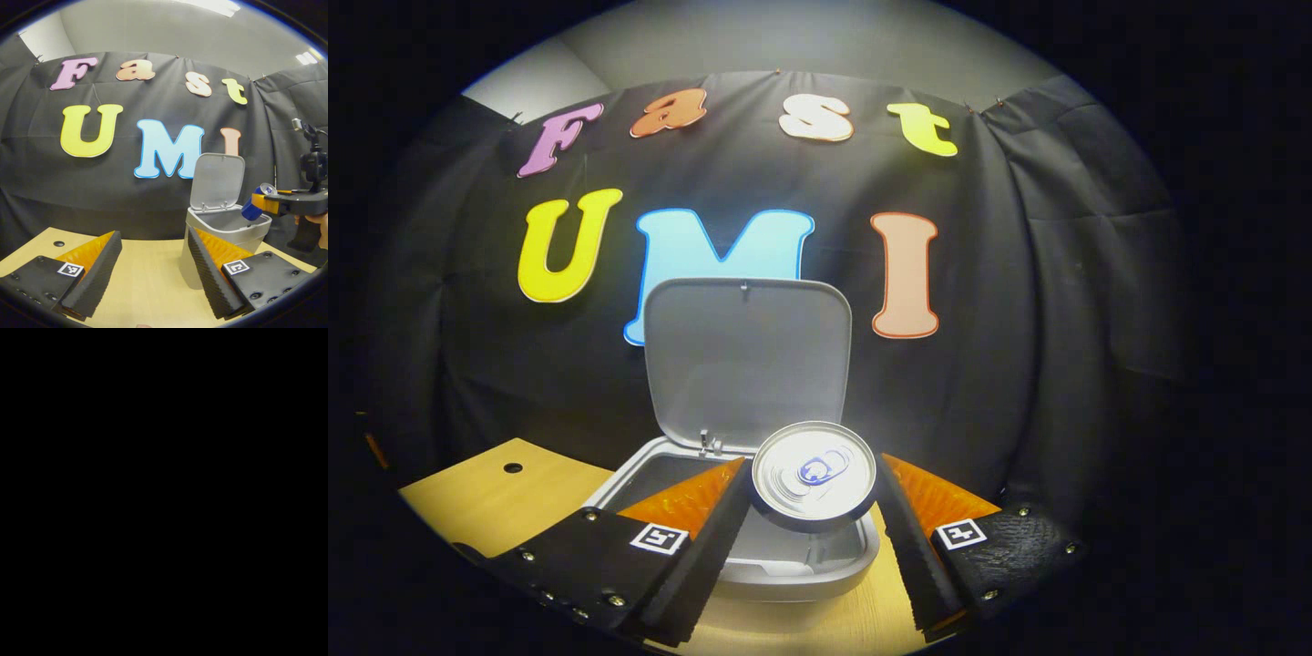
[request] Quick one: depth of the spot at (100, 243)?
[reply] 107 mm
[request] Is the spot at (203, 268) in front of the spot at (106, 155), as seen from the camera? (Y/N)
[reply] Y
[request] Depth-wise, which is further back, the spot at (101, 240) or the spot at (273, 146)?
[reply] the spot at (273, 146)
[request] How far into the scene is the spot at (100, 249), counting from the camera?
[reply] 96 mm
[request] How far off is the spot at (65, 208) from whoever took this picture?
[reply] 636 mm
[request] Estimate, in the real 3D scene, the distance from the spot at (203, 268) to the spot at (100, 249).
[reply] 86 mm
